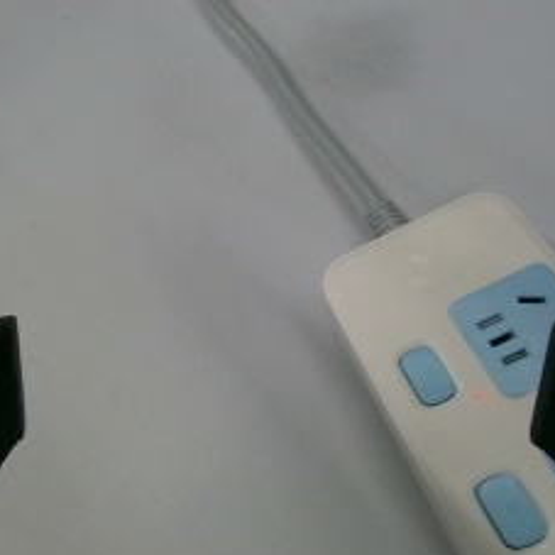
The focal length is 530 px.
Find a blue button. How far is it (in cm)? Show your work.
Location: (502, 495)
Opposite edges: (493, 521), (531, 499)
Size in pixels = √((531 − 493)² + (521 − 499)²) = 44 px
Actual size ≈ 1.2 cm
Distance from the camera = focal length × actual size ÷ size in pixels = 530 × 1.2 ÷ 44 = 14.5 cm
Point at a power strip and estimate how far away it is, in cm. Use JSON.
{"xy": [451, 294], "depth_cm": 16.8}
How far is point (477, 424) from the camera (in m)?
0.15
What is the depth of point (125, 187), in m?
0.27
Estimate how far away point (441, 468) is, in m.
0.15
